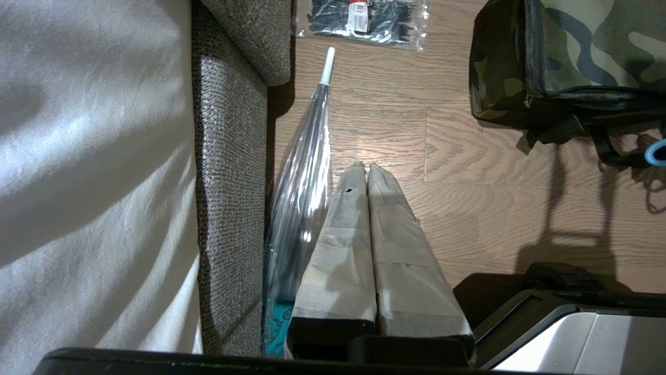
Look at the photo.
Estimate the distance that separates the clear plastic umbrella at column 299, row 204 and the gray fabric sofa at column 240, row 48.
0.275 metres
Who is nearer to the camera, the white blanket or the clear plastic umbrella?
The white blanket
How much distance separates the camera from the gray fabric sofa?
0.331 metres
